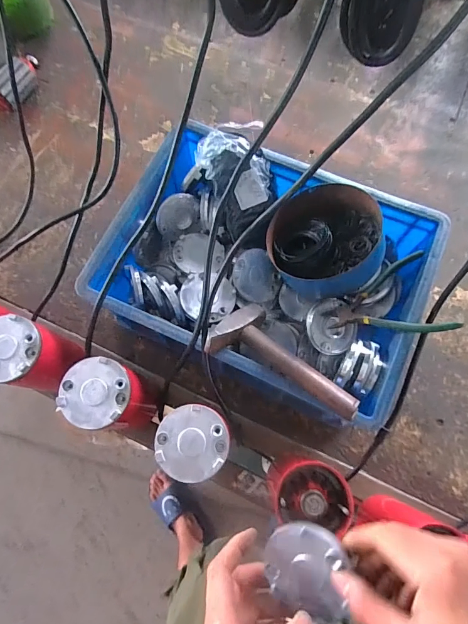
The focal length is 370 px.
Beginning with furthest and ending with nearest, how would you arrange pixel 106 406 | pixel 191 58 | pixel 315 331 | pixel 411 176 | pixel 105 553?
pixel 105 553, pixel 191 58, pixel 411 176, pixel 315 331, pixel 106 406

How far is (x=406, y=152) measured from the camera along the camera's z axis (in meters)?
0.692

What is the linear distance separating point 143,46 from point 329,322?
73.0 centimetres

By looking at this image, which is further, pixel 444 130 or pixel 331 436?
pixel 444 130

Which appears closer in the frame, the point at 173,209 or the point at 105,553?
the point at 173,209

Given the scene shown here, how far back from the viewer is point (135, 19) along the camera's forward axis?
33.01 inches

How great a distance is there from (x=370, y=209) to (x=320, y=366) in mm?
224

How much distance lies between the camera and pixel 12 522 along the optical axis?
4.210 ft

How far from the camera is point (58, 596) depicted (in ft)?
3.976

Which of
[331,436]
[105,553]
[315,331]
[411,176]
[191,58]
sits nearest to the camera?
[315,331]

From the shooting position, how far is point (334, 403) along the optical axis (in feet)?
1.315

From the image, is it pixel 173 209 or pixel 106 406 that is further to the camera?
pixel 173 209

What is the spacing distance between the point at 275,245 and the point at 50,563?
4.415 feet

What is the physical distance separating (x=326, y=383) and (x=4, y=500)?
55.97 inches

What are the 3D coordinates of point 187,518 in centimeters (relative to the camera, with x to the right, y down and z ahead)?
(-14.8, 66.1, 119.5)

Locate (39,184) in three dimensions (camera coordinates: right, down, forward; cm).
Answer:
(-35.2, -23.1, 67.5)

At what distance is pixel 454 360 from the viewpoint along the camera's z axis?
58.1 centimetres

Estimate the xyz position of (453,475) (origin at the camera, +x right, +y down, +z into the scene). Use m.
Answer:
(0.313, 0.233, 0.530)

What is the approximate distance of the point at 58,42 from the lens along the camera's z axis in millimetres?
781

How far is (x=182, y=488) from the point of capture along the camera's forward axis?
121.8 centimetres

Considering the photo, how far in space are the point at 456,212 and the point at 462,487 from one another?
45.4 centimetres

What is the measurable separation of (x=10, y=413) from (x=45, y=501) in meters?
0.335

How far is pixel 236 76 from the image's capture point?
0.763 meters
